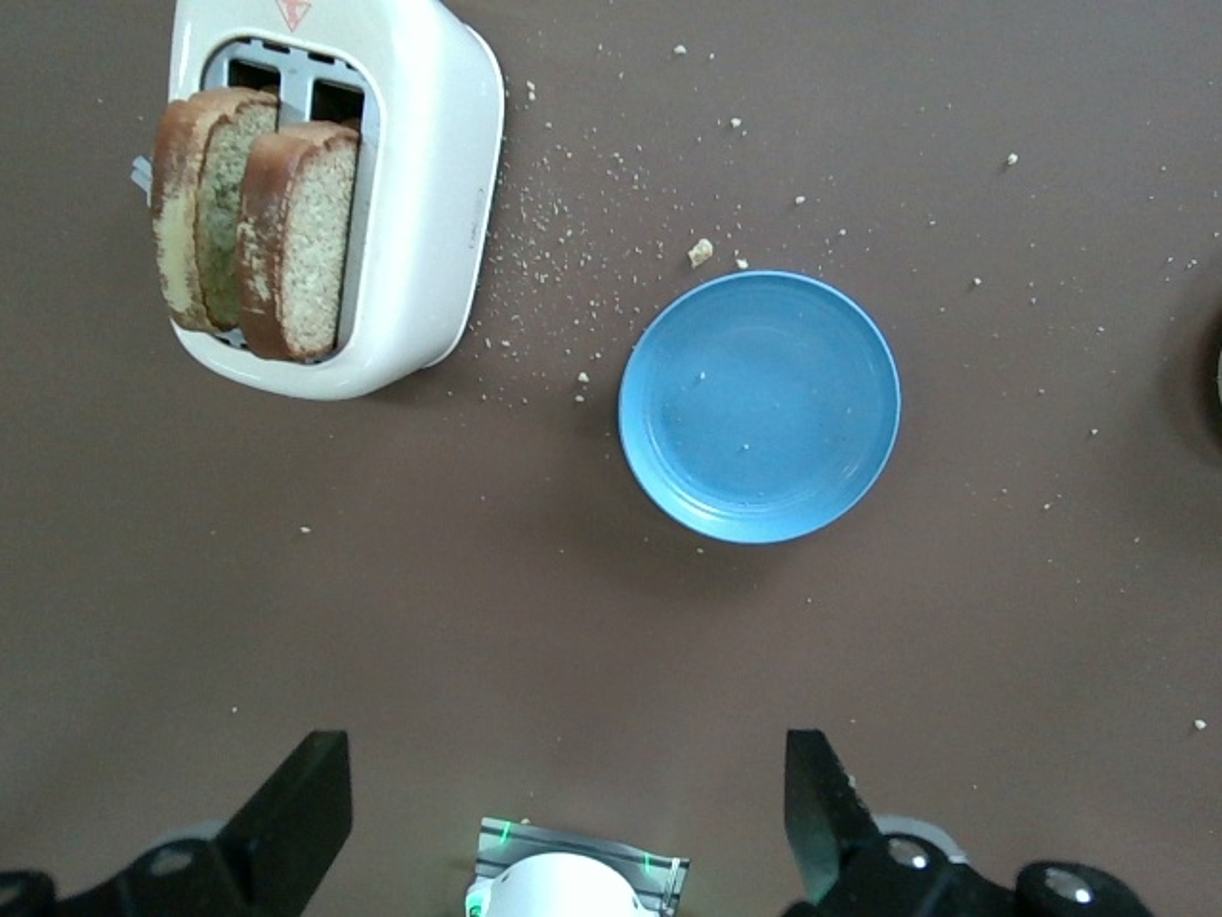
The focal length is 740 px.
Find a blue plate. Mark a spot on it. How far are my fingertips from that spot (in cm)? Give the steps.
Where the fingertips would meet: at (571, 746), depth ≈ 16.4 cm
Blue plate: at (760, 386), depth ≈ 53.5 cm
Ahead = object depth - fingertip depth = 53.5 - 16.4 = 37.1 cm
Right of the fingertips ≈ 11.4 cm
Down from the fingertips ≈ -12.0 cm
Distance = √(ahead² + right² + down²) = √(37.1² + 11.4² + (-12.0)²) = 40.6 cm
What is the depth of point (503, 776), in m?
0.66
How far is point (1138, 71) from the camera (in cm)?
46.7
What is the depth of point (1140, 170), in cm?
48.4
